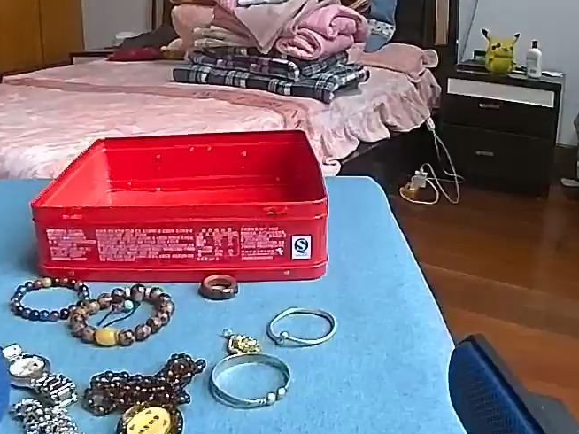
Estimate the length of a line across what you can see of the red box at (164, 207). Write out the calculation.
Actual size: about 23.6 cm
Edges: (32, 210), (327, 204)
Size in pixels = sqrt((327 - 32)^2 + (210 - 204)^2) = 295 px
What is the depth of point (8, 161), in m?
1.011
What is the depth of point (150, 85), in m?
1.825
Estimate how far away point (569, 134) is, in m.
2.115
